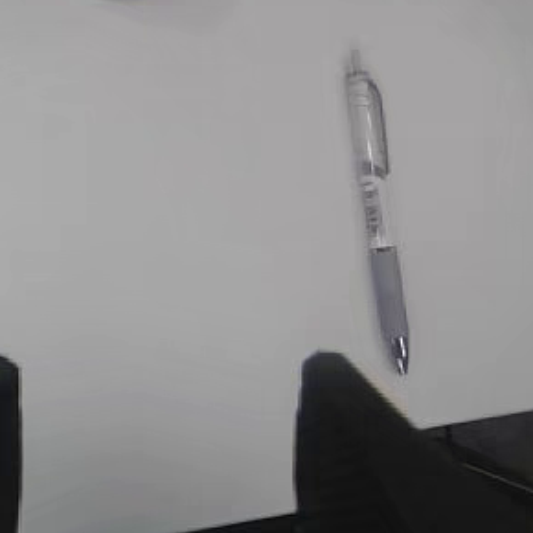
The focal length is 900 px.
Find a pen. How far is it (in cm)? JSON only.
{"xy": [366, 105], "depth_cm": 41.9}
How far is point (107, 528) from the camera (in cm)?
37.5
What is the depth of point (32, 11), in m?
0.418
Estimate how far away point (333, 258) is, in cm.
40.9
